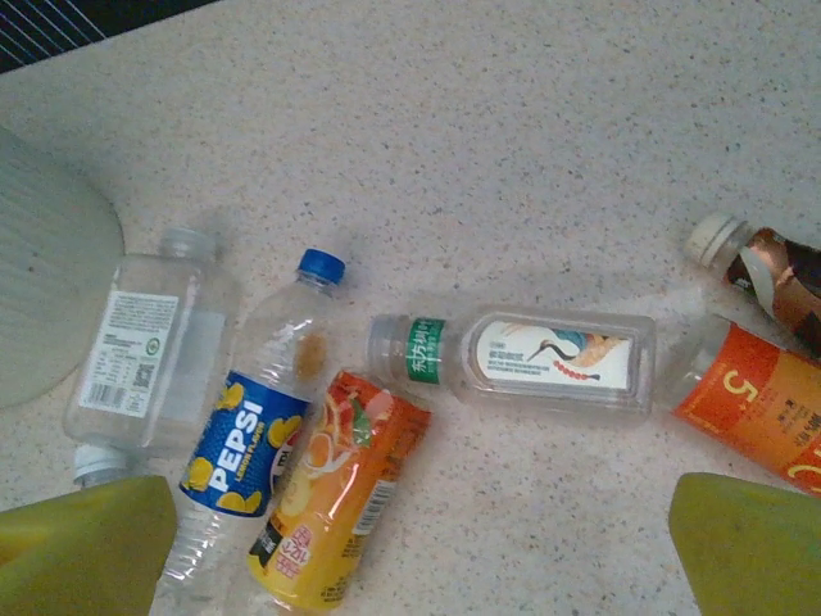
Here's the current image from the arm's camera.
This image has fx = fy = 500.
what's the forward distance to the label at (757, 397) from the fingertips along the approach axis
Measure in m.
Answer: 0.123m
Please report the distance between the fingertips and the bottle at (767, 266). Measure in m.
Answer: 0.262m
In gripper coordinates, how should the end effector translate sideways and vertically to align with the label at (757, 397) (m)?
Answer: Right by 0.159m, down by 0.066m
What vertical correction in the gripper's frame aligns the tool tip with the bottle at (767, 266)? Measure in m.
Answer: Down by 0.023m
